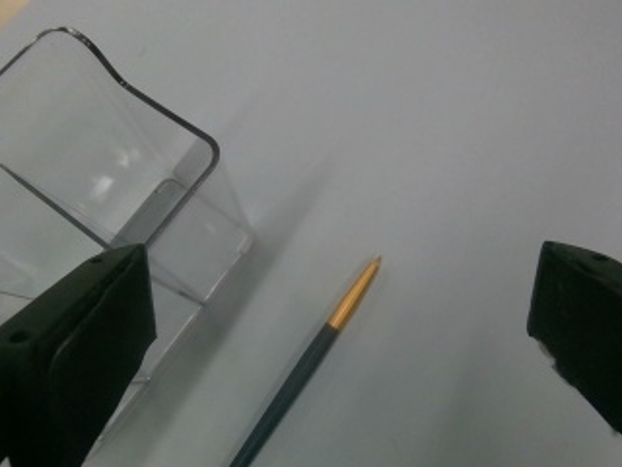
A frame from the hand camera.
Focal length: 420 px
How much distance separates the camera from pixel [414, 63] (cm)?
About 23.8 centimeters from the camera.
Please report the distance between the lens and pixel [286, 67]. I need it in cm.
Around 23.5 centimeters.
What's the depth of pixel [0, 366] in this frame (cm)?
Around 5.3 centimeters.
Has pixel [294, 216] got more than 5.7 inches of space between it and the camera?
yes
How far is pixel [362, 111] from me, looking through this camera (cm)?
22.8 centimeters or so.
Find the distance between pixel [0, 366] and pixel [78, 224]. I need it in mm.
My estimate is 168 millimeters.
